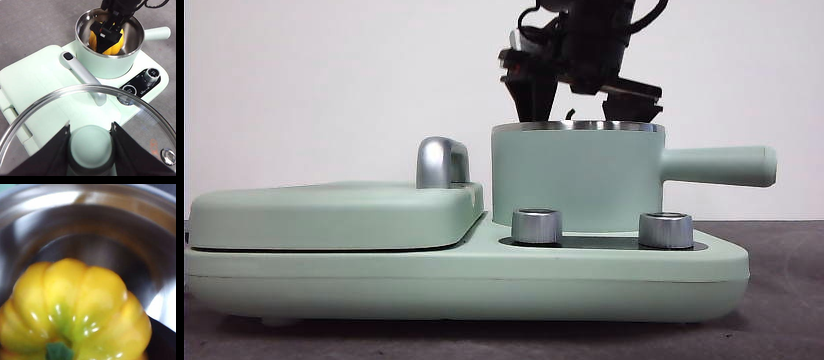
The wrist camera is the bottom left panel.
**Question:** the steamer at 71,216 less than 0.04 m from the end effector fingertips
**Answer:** no

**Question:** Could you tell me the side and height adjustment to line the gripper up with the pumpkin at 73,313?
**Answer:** I'd say 0.000 m right and 0.026 m up.

